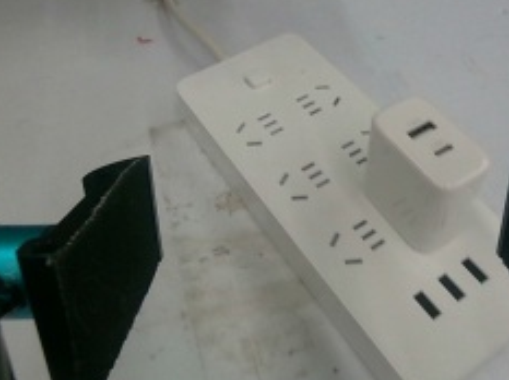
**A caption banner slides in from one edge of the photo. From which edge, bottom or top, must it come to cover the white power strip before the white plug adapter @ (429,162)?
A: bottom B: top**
A

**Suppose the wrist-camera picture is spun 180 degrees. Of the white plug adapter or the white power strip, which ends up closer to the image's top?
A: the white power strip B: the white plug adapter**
A

